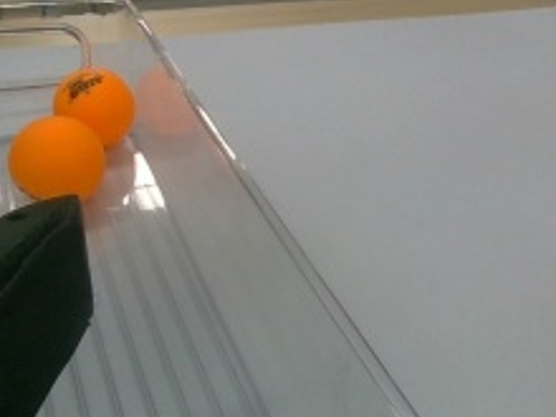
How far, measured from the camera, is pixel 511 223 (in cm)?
29.4

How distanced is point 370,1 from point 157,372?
497 millimetres

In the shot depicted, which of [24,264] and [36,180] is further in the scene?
[36,180]

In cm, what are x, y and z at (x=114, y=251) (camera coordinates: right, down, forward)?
(-7.1, 1.9, 24.2)

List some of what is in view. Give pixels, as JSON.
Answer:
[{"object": "tray", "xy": [279, 259]}]

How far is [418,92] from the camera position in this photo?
1.287 ft

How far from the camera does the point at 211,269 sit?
0.242m

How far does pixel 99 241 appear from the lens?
245mm

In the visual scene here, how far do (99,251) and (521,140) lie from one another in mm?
276

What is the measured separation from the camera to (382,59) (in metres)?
0.425

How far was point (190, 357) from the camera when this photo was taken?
20.8cm

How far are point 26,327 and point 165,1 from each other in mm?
1611

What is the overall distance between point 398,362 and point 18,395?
0.562 feet

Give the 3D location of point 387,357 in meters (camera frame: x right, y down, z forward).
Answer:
(0.044, 0.059, 0.220)

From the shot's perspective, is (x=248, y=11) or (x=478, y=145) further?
(x=248, y=11)

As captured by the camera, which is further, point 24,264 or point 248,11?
point 248,11

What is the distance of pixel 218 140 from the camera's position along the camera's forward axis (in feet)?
0.624

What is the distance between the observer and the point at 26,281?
0.074 m
